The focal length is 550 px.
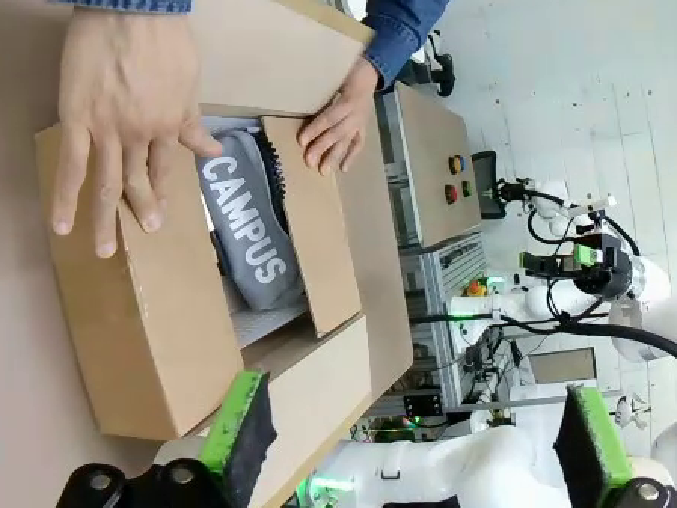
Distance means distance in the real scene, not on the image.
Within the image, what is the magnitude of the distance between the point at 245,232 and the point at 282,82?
0.532 feet

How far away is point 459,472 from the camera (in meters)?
0.867

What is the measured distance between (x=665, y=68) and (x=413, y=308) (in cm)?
220.5

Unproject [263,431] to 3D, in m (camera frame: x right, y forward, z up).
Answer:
(-0.021, 0.141, -0.047)

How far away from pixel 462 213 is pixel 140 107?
212.7 cm

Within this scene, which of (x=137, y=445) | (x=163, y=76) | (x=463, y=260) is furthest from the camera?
(x=463, y=260)

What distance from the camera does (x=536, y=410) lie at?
188.3cm

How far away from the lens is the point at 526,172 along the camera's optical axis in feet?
10.191

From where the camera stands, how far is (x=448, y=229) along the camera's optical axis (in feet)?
6.938

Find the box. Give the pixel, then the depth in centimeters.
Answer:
(134, 323), 37.5 centimeters

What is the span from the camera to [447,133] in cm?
230.5

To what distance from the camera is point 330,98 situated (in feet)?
2.149

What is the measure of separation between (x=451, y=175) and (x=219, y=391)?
1980 mm

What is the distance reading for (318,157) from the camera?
2.059ft

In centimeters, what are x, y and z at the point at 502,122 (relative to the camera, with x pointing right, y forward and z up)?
(98.0, 313.2, 79.5)

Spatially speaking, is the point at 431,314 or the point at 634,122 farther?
the point at 634,122

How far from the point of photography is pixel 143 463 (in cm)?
45.8

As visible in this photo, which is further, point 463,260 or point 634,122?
point 634,122
